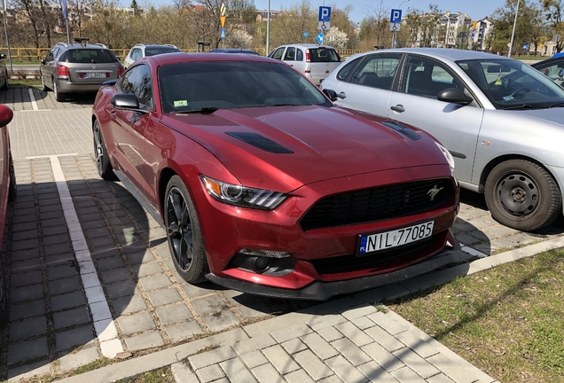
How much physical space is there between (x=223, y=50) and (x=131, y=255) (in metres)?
14.2

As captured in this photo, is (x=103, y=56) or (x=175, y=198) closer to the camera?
(x=175, y=198)

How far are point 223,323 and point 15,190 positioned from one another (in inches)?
147

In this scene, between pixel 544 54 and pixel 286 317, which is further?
pixel 544 54

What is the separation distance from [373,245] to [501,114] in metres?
2.68

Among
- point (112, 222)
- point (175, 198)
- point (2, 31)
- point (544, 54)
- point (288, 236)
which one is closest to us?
point (288, 236)

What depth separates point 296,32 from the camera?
49.3 m

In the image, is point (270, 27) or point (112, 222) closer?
point (112, 222)

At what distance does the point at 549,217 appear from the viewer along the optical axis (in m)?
4.43

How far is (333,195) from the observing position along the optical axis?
2.79 metres

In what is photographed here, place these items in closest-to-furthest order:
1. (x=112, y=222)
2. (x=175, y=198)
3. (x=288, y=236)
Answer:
(x=288, y=236), (x=175, y=198), (x=112, y=222)

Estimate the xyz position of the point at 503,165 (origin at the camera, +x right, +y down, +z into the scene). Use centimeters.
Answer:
(223, -26, 471)

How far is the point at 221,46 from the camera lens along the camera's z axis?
4281cm

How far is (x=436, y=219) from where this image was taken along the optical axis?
326 centimetres

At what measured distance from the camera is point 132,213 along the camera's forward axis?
5039 mm

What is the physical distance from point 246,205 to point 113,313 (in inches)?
48.6

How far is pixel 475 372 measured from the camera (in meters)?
2.59

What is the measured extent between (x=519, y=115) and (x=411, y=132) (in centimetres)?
167

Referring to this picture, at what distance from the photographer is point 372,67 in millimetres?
6562

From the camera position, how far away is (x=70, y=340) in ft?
9.38

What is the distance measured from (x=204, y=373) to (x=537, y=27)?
2630 inches

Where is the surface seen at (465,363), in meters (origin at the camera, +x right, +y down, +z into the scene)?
(1.05, 0.98, 2.67)

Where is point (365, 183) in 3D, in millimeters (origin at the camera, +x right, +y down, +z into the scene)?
(515, -46, 2873)
